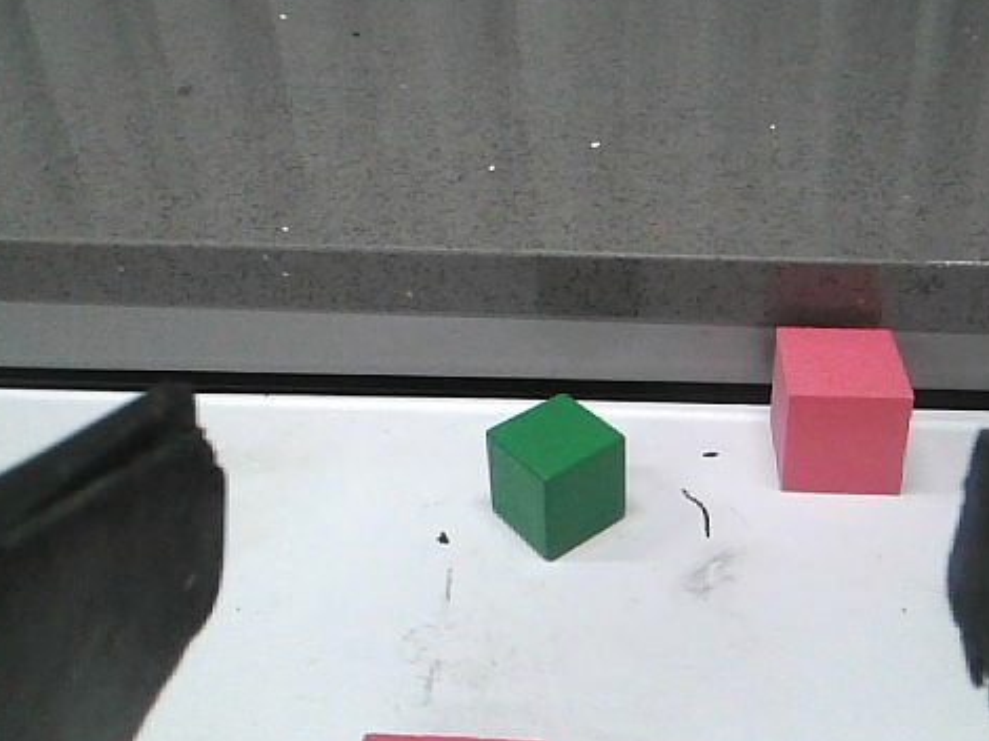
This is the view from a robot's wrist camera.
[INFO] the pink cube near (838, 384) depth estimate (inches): 19.6
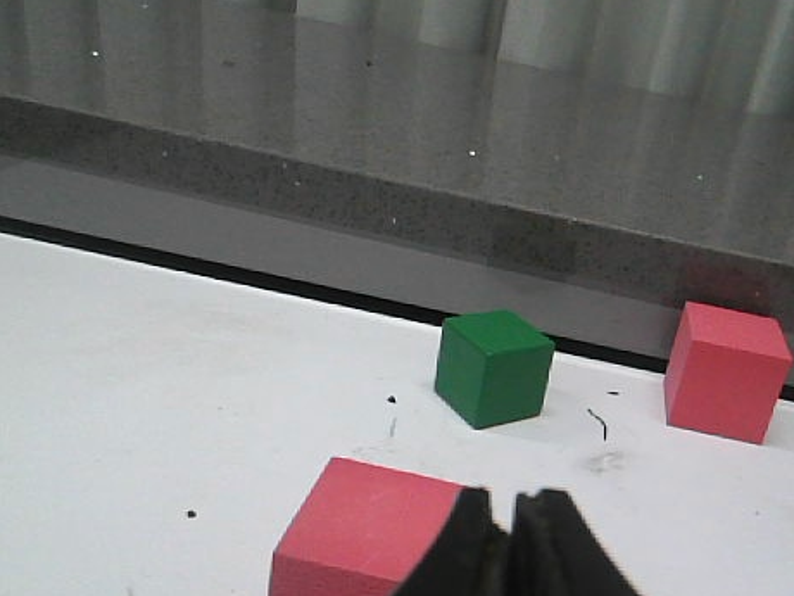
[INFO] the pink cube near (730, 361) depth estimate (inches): 19.5
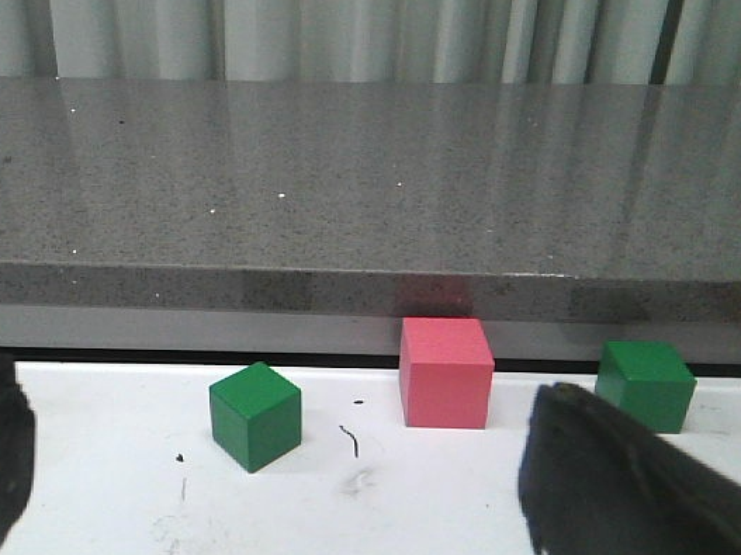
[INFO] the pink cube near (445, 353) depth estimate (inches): 19.7
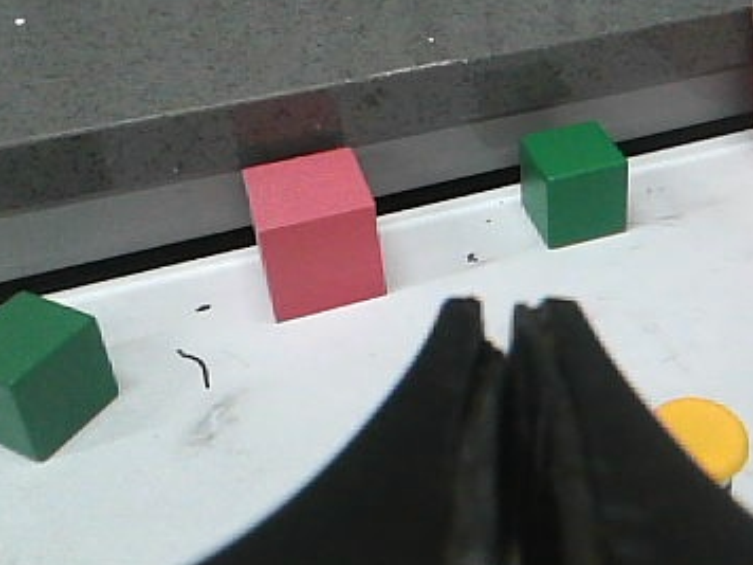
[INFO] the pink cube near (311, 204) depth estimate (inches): 20.8
